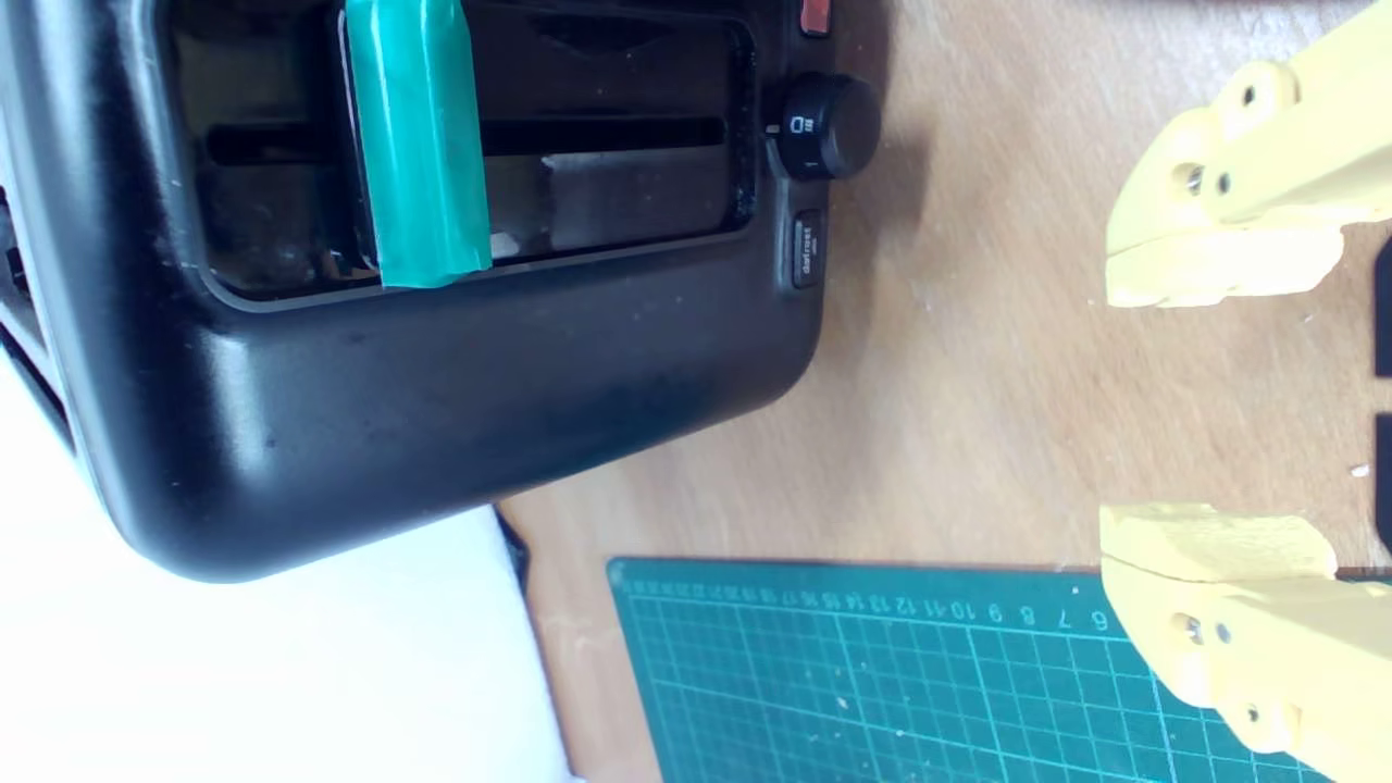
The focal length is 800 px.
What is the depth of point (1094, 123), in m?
0.269
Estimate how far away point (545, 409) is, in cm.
24.7
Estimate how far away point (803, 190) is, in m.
0.295
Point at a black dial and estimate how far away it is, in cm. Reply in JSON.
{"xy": [827, 124], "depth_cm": 26.8}
